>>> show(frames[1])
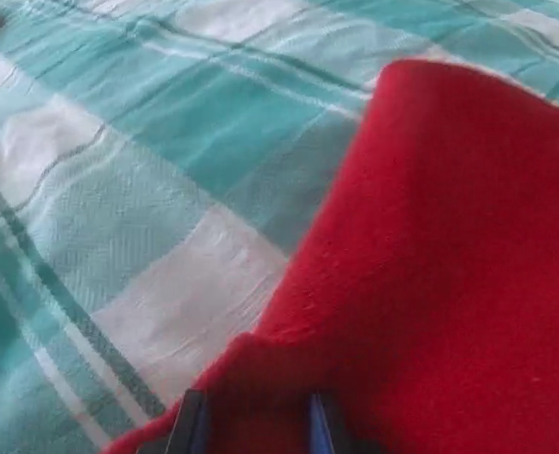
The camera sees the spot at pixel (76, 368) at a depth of six inches.
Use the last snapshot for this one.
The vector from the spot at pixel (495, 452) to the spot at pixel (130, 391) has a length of five inches.
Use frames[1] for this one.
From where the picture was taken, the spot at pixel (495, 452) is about four inches away.
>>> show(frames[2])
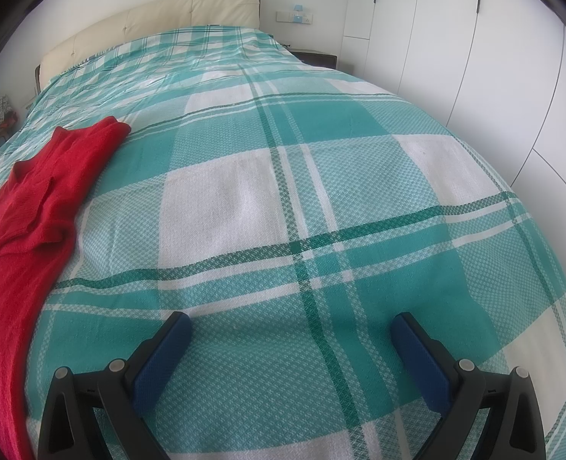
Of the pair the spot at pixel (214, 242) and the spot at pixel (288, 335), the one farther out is the spot at pixel (214, 242).
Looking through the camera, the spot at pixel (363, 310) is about four inches away.
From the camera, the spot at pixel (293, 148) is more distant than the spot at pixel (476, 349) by three inches.
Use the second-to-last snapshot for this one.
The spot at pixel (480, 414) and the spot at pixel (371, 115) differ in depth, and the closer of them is the spot at pixel (480, 414).
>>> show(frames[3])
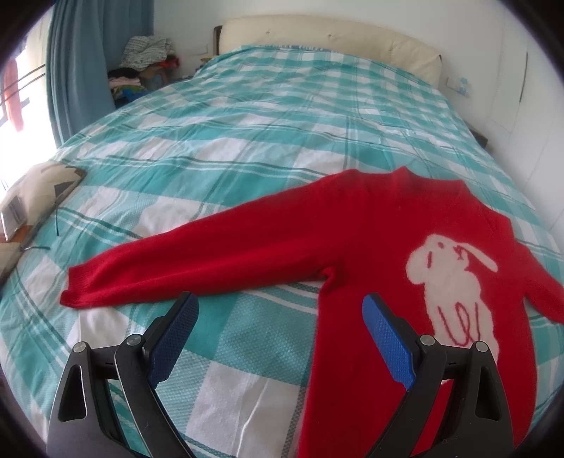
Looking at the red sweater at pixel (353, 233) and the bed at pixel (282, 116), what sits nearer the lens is the red sweater.
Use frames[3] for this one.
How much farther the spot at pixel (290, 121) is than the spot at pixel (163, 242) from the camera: ten inches.
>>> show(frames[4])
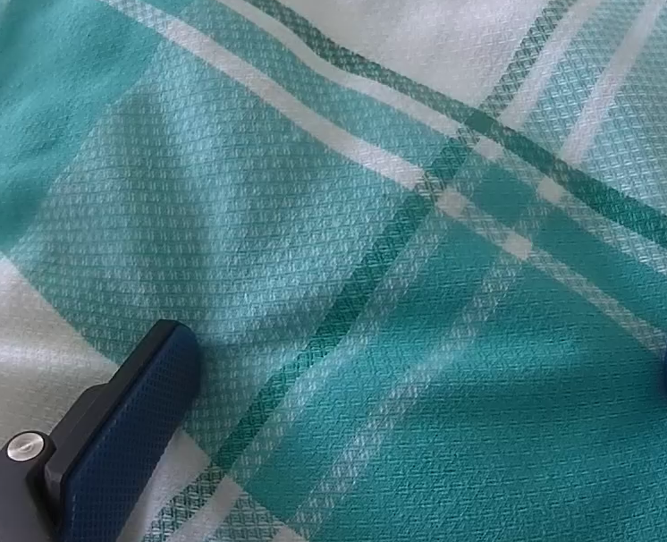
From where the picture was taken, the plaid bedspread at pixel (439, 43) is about five inches away.
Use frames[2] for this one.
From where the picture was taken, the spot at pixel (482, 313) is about three inches away.
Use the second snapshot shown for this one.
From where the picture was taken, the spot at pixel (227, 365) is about three inches away.
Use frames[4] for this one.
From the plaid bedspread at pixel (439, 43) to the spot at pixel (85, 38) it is four inches.
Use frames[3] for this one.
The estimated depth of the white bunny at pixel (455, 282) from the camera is eight inches.
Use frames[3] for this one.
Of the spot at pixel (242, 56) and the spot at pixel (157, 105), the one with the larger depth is the spot at pixel (242, 56).
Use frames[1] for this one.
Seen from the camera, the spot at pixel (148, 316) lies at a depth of six inches.
